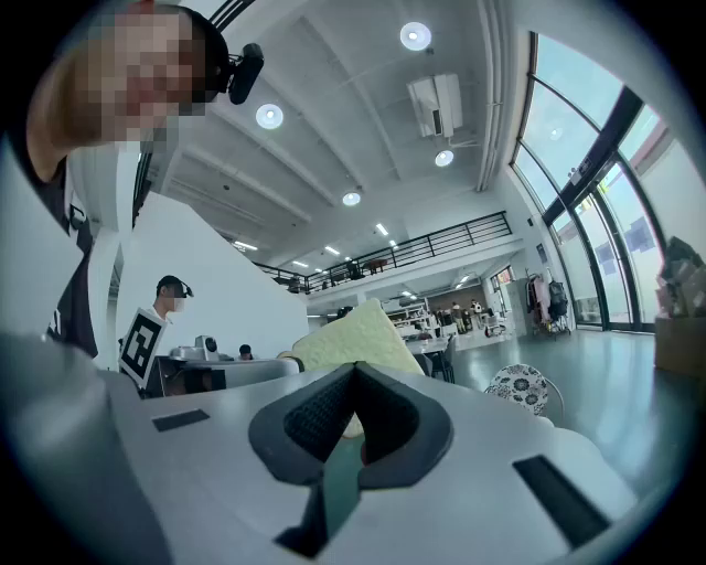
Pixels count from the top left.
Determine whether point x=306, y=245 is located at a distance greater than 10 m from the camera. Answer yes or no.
no
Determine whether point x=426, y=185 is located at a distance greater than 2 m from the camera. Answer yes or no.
yes
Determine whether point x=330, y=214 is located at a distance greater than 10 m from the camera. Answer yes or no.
no
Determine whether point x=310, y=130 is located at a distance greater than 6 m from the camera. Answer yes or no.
no
